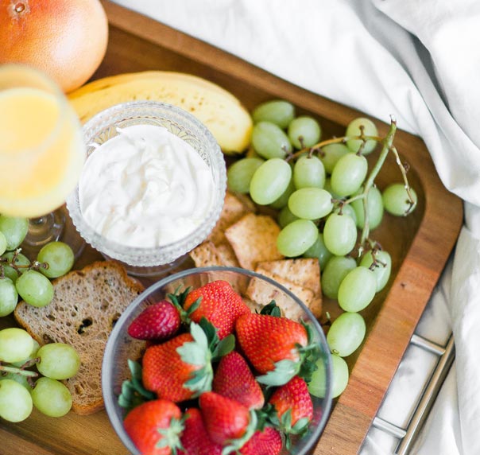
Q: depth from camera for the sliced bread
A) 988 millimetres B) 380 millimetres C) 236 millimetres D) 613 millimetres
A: D) 613 millimetres
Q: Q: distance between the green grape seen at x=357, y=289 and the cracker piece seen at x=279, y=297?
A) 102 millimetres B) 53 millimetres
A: B) 53 millimetres
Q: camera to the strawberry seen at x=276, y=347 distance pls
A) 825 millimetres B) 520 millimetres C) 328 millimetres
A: B) 520 millimetres
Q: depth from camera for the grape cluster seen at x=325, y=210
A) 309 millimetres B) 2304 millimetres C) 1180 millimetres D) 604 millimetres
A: D) 604 millimetres
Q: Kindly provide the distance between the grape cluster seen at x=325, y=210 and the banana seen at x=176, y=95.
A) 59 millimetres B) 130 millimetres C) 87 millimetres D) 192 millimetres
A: B) 130 millimetres
